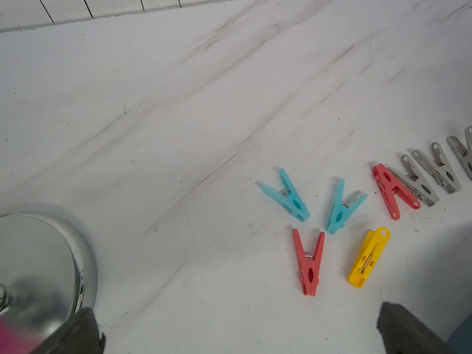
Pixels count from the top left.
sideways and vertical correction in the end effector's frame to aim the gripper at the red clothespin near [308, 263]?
The gripper should go 69mm right and 112mm down.
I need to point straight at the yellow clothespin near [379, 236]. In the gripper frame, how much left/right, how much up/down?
It's 132mm right and 90mm down.
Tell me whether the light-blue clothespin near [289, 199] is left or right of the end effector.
I'd say right.
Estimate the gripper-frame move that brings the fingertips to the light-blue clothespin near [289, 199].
You'd move 56mm right, 79mm down and 174mm forward.
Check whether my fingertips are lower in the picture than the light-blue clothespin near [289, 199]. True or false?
True.
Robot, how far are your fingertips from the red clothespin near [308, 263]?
It measures 184mm.
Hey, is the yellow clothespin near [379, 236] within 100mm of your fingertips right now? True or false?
false
